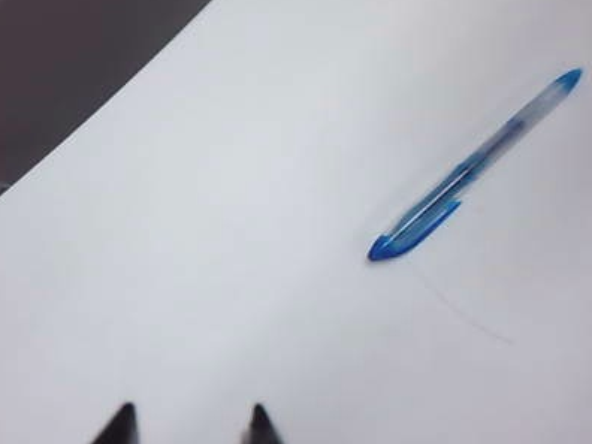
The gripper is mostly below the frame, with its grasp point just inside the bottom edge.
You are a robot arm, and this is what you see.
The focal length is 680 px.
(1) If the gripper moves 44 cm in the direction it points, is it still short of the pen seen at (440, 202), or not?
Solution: nope
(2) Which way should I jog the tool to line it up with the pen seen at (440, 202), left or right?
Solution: right
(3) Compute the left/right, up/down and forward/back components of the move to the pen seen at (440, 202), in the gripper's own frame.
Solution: 9.8 cm to the right, 10.3 cm down and 22.0 cm forward
